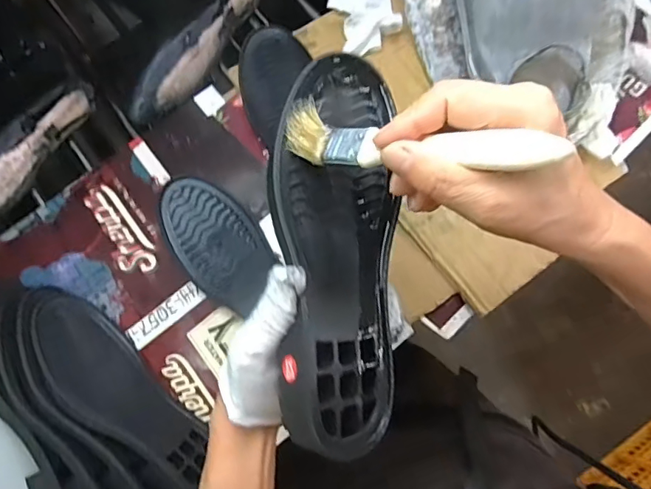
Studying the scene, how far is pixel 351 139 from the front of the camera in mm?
275

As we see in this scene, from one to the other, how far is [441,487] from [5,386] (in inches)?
14.05

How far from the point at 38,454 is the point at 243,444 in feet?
0.615

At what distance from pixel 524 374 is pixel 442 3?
3.017 ft

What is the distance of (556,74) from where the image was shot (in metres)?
0.460

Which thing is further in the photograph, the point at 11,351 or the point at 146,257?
the point at 146,257

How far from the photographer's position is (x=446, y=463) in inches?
16.56

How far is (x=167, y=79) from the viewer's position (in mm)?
521

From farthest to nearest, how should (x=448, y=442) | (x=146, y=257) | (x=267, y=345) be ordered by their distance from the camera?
1. (x=146, y=257)
2. (x=448, y=442)
3. (x=267, y=345)

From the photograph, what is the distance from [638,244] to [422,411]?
30.7cm

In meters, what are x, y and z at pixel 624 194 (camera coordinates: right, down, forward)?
(0.795, -0.132, 1.319)

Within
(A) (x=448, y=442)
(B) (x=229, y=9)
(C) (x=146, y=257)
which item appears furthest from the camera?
(B) (x=229, y=9)

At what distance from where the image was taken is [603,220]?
25.1 cm

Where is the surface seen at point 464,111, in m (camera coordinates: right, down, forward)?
(0.064, -0.061, 0.230)

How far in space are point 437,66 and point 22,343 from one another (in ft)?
1.492

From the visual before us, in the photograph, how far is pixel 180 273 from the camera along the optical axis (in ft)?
1.594

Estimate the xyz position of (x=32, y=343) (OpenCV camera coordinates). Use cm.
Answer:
(-24.3, 8.2, 41.2)

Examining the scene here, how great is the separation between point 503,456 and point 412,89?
357 mm

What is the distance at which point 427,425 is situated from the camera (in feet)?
1.562

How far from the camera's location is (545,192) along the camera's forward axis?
23.3cm

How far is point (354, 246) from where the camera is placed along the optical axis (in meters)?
0.292

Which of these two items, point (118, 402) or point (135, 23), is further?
point (135, 23)

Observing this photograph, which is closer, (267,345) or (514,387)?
(267,345)
